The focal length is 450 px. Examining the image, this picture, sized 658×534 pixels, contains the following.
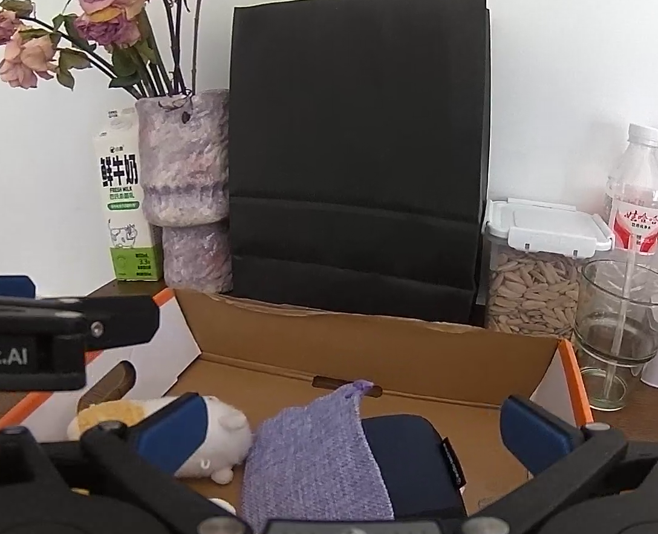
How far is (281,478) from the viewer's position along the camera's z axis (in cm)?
23.2

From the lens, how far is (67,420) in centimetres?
25.5

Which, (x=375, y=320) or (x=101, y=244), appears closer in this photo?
(x=375, y=320)

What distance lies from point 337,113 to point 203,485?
12.55 inches

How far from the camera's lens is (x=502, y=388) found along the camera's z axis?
317 millimetres

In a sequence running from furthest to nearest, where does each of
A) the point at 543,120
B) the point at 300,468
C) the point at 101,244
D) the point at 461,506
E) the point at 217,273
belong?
the point at 101,244 → the point at 217,273 → the point at 543,120 → the point at 300,468 → the point at 461,506

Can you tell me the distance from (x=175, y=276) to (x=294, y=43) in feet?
0.987

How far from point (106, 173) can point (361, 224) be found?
1.158 feet

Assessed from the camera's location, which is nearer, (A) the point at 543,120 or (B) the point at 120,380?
(B) the point at 120,380

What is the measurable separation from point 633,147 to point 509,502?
16.72 inches

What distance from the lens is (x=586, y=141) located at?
40.0cm

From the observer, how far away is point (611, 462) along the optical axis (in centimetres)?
6.8

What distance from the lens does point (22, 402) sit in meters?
0.229

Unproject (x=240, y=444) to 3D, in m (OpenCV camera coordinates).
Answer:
(-0.057, 0.112, 0.265)

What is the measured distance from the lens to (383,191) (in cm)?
39.4

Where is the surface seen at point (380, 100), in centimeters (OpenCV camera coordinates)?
(4.2, -14.4, 36.7)

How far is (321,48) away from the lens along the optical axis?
0.375 metres

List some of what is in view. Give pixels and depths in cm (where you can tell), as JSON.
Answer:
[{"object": "dark blue case", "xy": [415, 460], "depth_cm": 21.7}, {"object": "plush toy", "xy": [210, 435]}, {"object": "purple cloth pouch", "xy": [315, 460], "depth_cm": 22.6}, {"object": "black paper bag", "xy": [361, 145], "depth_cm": 38.8}]
